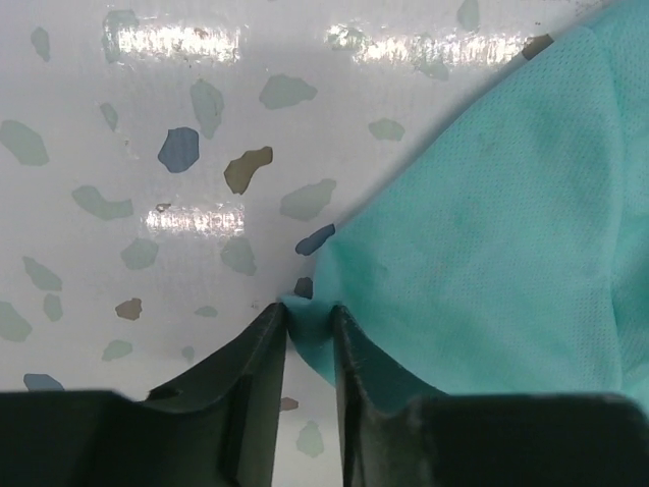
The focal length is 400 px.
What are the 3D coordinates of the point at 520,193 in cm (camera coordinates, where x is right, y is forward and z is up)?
(6.5, 13.1, 1.7)

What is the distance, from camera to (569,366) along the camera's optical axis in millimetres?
154

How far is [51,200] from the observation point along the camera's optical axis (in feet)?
0.436

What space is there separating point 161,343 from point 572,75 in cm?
16.8

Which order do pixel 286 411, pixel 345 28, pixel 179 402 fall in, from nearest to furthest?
pixel 179 402 → pixel 345 28 → pixel 286 411

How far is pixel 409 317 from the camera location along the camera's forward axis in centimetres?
14.9

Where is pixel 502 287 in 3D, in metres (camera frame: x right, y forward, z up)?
(0.066, 0.144, -0.016)

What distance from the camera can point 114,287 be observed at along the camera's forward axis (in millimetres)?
145

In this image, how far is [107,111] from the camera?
0.406 feet

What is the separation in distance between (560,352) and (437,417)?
0.486 ft

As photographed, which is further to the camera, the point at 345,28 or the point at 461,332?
the point at 461,332

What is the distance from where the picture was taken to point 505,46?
12.1cm

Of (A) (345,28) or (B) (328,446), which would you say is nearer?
(A) (345,28)

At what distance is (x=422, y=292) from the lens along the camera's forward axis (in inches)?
5.70

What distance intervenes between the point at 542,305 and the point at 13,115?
19.0 centimetres

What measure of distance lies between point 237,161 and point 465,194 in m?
0.076

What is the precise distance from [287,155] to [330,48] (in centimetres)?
3.5

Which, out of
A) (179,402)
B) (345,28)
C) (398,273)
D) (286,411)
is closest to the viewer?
(179,402)

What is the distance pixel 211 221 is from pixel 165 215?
16 mm

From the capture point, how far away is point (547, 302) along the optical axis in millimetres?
146

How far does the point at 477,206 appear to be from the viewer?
0.436ft

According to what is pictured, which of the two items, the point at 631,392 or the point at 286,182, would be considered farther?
the point at 631,392

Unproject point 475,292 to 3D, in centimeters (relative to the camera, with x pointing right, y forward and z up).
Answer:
(5.5, 14.4, -1.8)
